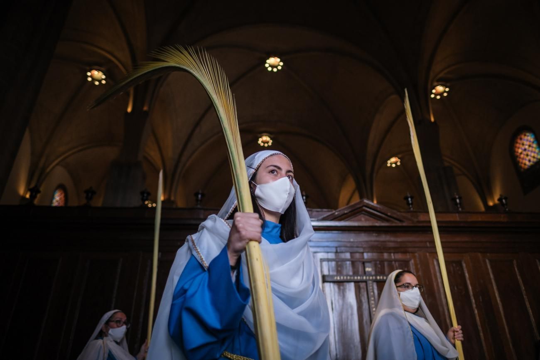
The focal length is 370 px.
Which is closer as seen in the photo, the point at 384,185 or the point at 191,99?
the point at 191,99

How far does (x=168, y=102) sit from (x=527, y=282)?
10.9 meters

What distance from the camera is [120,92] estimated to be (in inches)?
54.8

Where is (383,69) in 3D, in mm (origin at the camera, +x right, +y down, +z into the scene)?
(3329, -3244, 10820)

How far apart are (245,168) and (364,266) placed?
4.47 m

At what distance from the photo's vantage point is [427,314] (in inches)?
126

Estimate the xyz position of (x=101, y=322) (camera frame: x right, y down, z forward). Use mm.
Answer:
(-1848, 1565, 4051)

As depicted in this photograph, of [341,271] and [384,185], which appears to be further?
[384,185]

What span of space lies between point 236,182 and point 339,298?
4.30 metres

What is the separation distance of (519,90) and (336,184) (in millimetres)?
7731

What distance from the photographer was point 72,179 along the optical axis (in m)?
15.9

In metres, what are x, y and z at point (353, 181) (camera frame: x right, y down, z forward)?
(3.68, 0.06, 16.23)

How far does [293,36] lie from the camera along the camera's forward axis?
39.2 feet

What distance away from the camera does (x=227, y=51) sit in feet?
39.9

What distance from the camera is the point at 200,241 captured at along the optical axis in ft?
4.82

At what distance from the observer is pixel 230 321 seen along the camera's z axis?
1194mm

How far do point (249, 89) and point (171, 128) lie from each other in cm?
327

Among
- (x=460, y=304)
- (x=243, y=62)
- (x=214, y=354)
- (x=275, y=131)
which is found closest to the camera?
(x=214, y=354)

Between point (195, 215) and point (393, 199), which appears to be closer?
point (195, 215)

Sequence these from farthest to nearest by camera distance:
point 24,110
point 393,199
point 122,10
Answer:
1. point 393,199
2. point 122,10
3. point 24,110

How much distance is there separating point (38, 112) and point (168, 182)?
4902 mm

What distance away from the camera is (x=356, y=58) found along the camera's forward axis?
11.5m

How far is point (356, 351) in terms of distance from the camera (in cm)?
454
